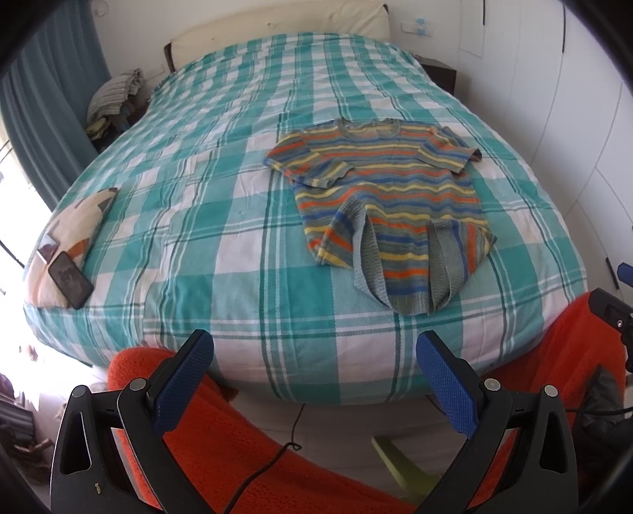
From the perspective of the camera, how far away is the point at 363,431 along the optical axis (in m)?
0.58

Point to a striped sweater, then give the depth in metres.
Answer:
(388,206), 0.370 metres

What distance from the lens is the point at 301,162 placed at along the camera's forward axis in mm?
469

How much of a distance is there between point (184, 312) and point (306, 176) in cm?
32.1

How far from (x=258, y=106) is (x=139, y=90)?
1919 mm

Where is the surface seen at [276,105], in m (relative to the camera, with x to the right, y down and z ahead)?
(-0.128, -0.551, 0.723)

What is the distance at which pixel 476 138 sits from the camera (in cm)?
47.9

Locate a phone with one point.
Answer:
(71, 286)

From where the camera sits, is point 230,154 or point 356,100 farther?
point 356,100

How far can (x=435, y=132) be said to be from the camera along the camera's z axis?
1.588 feet

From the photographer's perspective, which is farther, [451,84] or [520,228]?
[451,84]

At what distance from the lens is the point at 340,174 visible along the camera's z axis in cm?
44.1

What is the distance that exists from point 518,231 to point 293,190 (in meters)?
0.43

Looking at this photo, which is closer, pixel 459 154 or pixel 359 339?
pixel 359 339

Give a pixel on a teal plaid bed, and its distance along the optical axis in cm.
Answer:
[222,237], 39.3 cm

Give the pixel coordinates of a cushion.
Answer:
(75,241)

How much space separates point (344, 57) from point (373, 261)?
4.528 feet

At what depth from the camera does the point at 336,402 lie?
0.34m

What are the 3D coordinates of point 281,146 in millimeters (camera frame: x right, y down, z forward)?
(-68, -246, 476)

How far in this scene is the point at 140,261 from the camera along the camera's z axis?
0.39m

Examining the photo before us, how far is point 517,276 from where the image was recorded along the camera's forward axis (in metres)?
0.29
